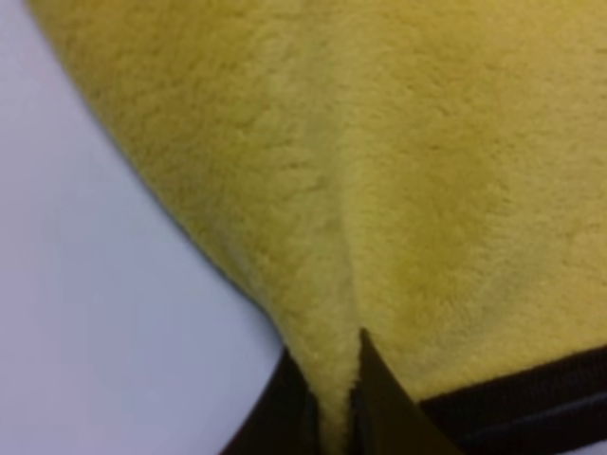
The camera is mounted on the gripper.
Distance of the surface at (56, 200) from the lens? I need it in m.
0.101 m
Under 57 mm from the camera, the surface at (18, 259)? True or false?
false
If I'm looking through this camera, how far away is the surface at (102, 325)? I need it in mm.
104 mm
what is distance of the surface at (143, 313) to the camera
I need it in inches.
4.1 in
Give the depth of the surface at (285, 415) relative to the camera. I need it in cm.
8.5 cm
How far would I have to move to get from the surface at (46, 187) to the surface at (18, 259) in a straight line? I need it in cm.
1.4 cm
